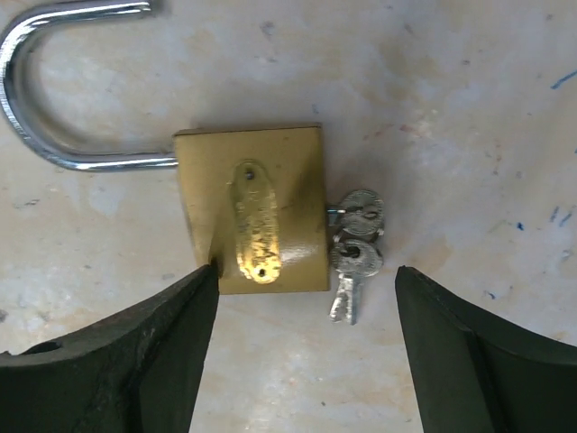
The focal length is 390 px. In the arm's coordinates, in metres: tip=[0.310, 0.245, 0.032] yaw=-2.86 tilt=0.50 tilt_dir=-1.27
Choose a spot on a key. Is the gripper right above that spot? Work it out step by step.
Key: at (354, 256)
Spot straight below the gripper: (309, 269)
Error right in the image ≈ 0.018 m
Error up in the image ≈ 0.002 m
Image right, in the arm's axes = (cos(yaw), sin(yaw)) = (cos(-2.86), sin(-2.86)) = (-0.961, -0.278)
Image up, in the arm's axes = (-sin(yaw), cos(yaw)) = (0.278, -0.961)
Move = error right × image right + error up × image up = 0.018 × (-0.961, -0.278) + 0.002 × (0.278, -0.961) = (-0.017, -0.007) m
Goal = tip + move = (0.310, 0.245) + (-0.017, -0.007) = (0.293, 0.238) m
Distance to move = √((-0.017)² + (-0.007)²) = 0.018 m
Lined up (within 0.02 m)? 0.018 < 0.02, so yes
